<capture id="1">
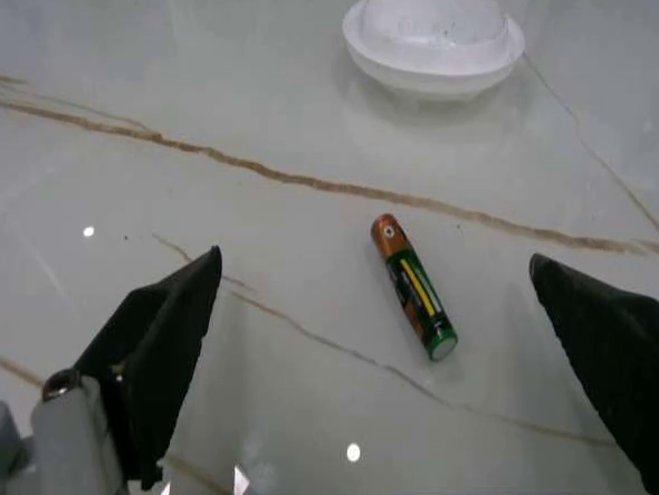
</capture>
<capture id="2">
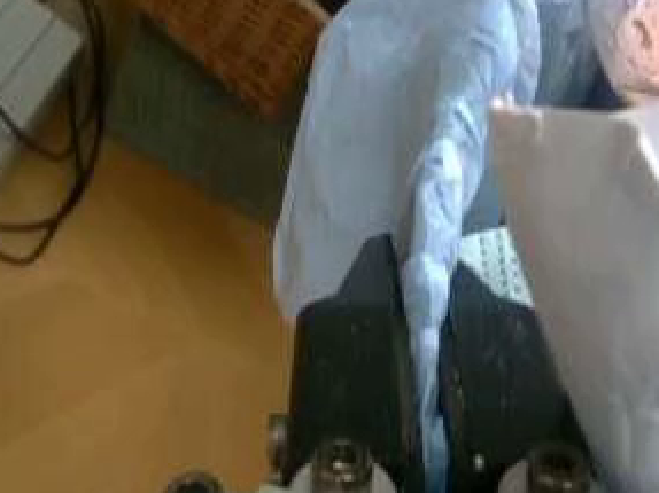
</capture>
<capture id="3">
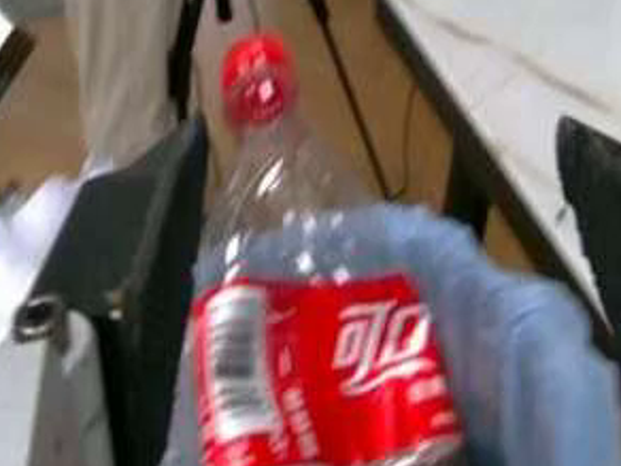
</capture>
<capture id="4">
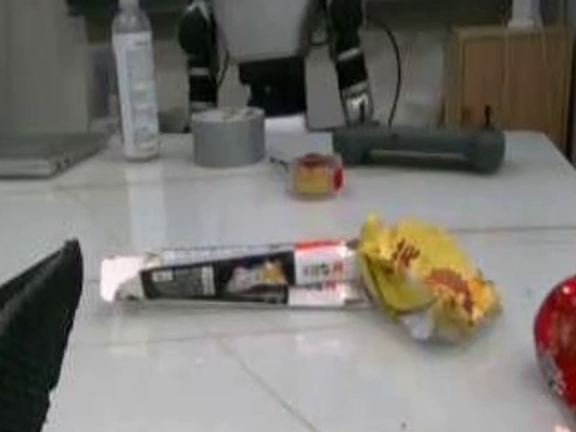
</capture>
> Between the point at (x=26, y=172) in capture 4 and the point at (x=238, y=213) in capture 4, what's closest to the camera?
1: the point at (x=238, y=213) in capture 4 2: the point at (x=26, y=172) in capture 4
1
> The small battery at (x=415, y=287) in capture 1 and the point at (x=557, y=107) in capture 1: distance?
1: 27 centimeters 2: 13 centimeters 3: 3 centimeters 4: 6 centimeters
2
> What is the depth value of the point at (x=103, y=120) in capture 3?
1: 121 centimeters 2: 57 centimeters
1
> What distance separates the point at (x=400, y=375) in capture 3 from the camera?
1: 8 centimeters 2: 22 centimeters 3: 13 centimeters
2
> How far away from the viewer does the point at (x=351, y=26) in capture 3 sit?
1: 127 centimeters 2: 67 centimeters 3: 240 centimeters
3
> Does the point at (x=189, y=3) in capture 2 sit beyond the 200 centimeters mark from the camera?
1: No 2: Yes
1
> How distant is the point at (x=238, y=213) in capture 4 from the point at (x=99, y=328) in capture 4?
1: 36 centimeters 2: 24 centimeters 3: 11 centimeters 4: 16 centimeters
2
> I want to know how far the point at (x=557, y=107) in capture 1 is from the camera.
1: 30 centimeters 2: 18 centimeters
2
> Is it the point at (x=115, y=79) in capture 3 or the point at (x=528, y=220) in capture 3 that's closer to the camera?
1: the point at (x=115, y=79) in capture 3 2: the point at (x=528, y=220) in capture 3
2
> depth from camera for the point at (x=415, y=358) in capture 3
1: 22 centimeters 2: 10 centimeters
1
